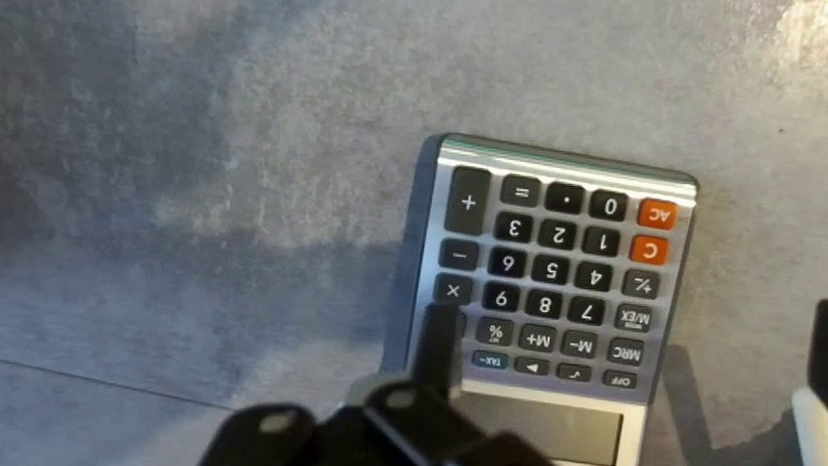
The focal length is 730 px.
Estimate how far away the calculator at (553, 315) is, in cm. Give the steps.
True span ≈ 11.0 cm
Endpoints: (398, 282), (666, 340)
Span in the image = √((666 − 398)² + (340 − 282)²) = 274 px
Distance = focal length × true span ÷ span in the image = 730 × 11.0 ÷ 274 = 29.3 cm
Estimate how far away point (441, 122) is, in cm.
28.0
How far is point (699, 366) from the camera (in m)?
0.312
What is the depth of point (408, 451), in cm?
10.4
